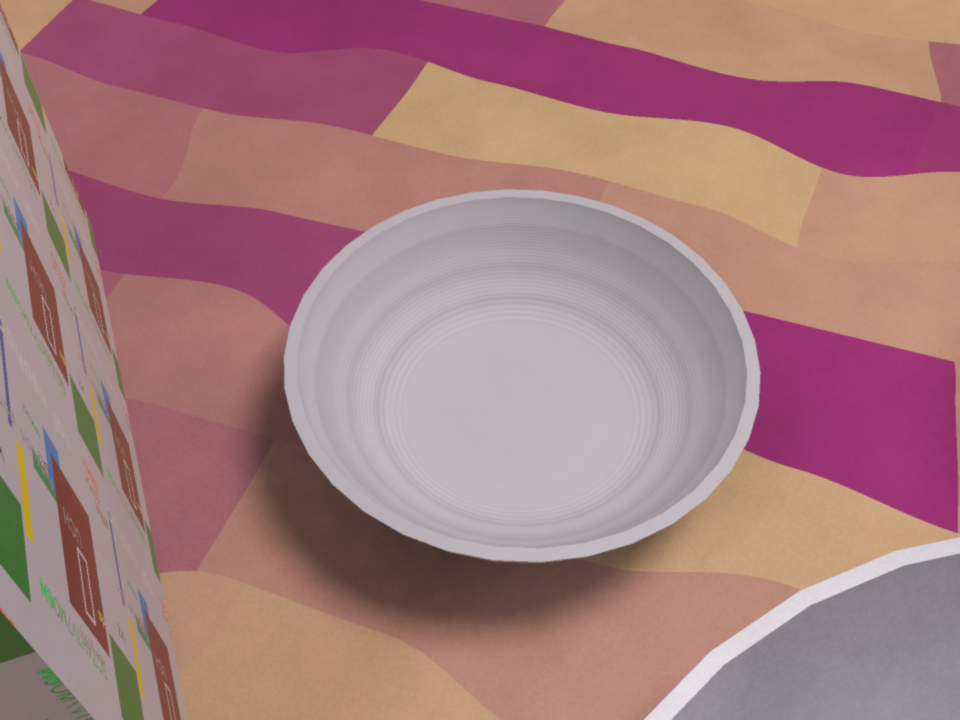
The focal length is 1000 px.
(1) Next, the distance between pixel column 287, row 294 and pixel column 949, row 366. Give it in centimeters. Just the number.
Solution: 18.4
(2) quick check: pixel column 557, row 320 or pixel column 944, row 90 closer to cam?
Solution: pixel column 557, row 320
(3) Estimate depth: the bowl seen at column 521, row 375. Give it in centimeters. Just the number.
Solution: 26.1
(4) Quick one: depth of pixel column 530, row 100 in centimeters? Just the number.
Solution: 34.1
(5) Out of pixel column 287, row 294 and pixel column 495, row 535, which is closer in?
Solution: pixel column 495, row 535
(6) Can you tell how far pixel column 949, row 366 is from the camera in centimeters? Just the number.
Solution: 26.9
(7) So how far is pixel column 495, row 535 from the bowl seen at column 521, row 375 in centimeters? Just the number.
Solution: 5.2
